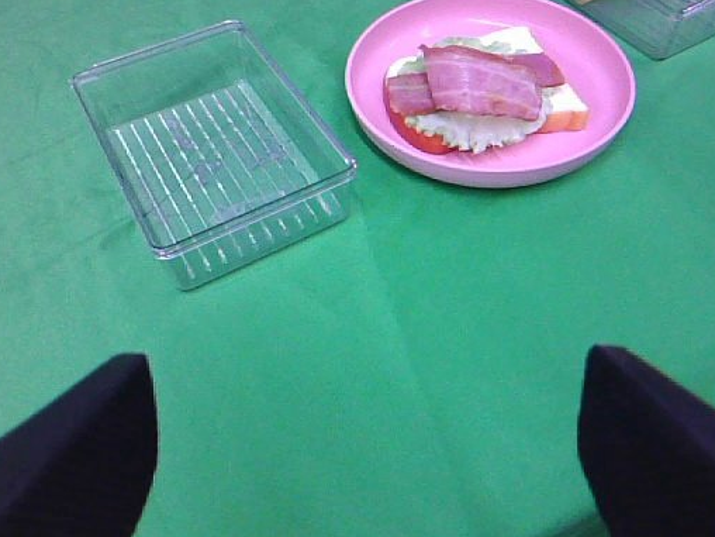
(1) Am I right that the spot at pixel (151, 254) is closer to the camera than the spot at pixel (40, 422), or not? Answer yes or no.
Solution: No
(2) How far does the spot at pixel (479, 463) lie from the point of view of this shot? A rough figure will do. Reply in plain English.
Solution: The range from the camera to the spot at pixel (479, 463) is 366 millimetres.
(3) Relative to the camera, is the spot at pixel (641, 289) nearer than the spot at pixel (650, 100)? Answer yes or no.
Solution: Yes
(4) Find the distance between the spot at pixel (641, 289) and the spot at pixel (135, 167). A rough figure will do. Reply in plain English.
Solution: As the crow flies, the spot at pixel (641, 289) to the spot at pixel (135, 167) is 351 millimetres.
(5) Now find how far the spot at pixel (677, 463) is from the spot at pixel (151, 254). A rough figure will do. Reply in plain English.
Solution: The vector from the spot at pixel (151, 254) to the spot at pixel (677, 463) has a length of 403 millimetres.
(6) please estimate depth for the spot at pixel (677, 463)
A rough figure will do. Reply in plain English.
Solution: Along the camera's viewing axis, the spot at pixel (677, 463) is 91 millimetres out.
